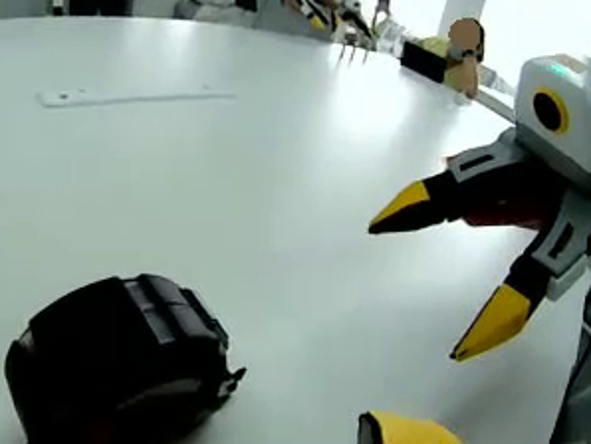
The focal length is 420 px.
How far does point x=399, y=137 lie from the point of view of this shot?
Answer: 755mm
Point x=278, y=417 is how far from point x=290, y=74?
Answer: 813mm
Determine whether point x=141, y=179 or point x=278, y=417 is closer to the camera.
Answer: point x=278, y=417
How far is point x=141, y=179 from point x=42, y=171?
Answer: 91mm
